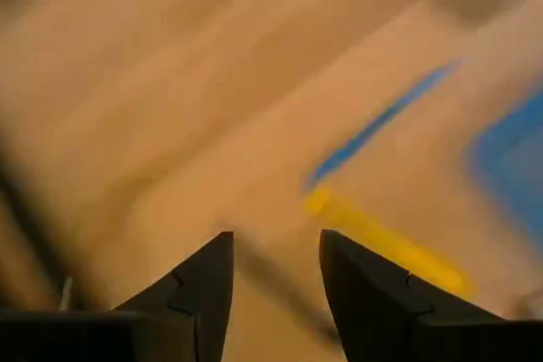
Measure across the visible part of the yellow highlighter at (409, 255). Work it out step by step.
Physical size ≈ 13.8 cm
Opposite edges: (309, 196), (468, 291)
Size in pixels = sqrt((468 - 309)^2 + (291 - 196)^2) = 185 px
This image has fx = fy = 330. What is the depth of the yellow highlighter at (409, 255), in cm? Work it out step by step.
Depth = focal length * physical size / size in pixels = 330 * 13.8 / 185 = 24.6 cm
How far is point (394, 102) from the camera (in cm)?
25.8
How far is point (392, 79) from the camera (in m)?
0.260
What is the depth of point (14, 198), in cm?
26.2
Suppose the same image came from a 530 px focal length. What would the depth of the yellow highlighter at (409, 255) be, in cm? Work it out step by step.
Depth = focal length * physical size / size in pixels = 530 * 13.8 / 185 = 39.5 cm
